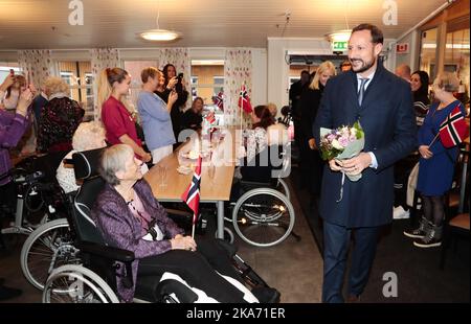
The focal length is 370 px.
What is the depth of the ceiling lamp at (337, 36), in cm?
472.5
